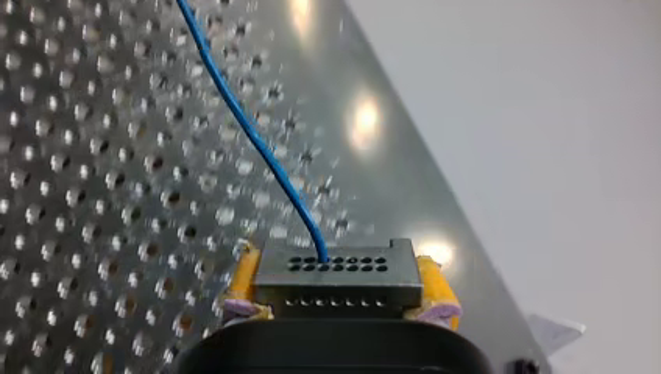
**Question:** dist the surface at x=70, y=270 to the surface at x=167, y=56, in m? Reply in plain English.
**Answer:** The real-world distance between the surface at x=70, y=270 and the surface at x=167, y=56 is approximately 0.118 meters.

**Question:** If you stretched a string from the surface at x=176, y=162 straight to the surface at x=226, y=243, how long would it be, in m? Reply in plain English.
**Answer:** A string stretched from the surface at x=176, y=162 to the surface at x=226, y=243 would measure 0.049 meters.

**Question:** What is the true 3D distance from the surface at x=289, y=209 to the surface at x=493, y=346, in m? Reply in plain English.
**Answer:** The surface at x=289, y=209 and the surface at x=493, y=346 are 0.123 meters apart.

**Question:** At what distance from the camera does the surface at x=176, y=162 appear, in m? Reply in plain English.
**Answer:** The range from the camera to the surface at x=176, y=162 is 0.238 meters.

**Question:** distance from camera to the surface at x=493, y=346, in m? Reply in plain English.
**Answer:** In camera coordinates, the surface at x=493, y=346 has a depth of 0.235 meters.

**Question:** How far does the camera sit from the surface at x=70, y=270, in m? Reply in plain English.
**Answer:** The surface at x=70, y=270 lies at roughly 0.224 meters from the camera.

**Question:** Give me the range from the camera to the surface at x=226, y=243. In m, please. Reply in plain English.
**Answer:** Relative to the camera, the surface at x=226, y=243 sits at a depth of 0.233 meters.

